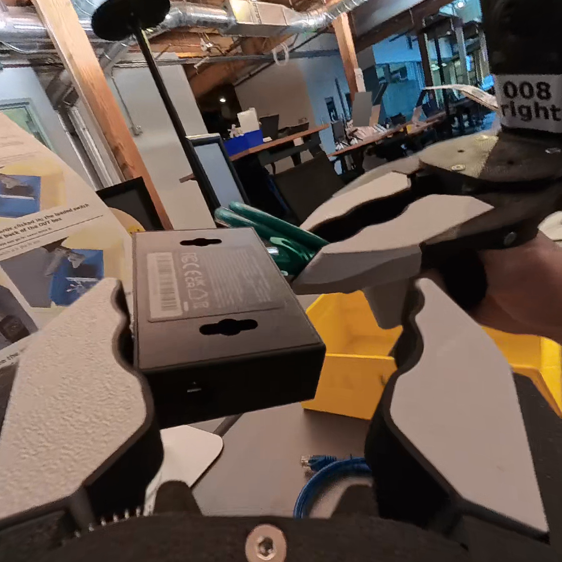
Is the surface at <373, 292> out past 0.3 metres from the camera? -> Nope
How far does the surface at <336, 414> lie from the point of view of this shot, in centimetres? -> About 45.5 centimetres
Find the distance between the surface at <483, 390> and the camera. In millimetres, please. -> About 80 millimetres
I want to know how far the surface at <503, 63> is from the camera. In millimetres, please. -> About 182 millimetres
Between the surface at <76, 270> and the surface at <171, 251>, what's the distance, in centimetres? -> About 32.0 centimetres
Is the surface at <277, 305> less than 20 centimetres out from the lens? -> Yep
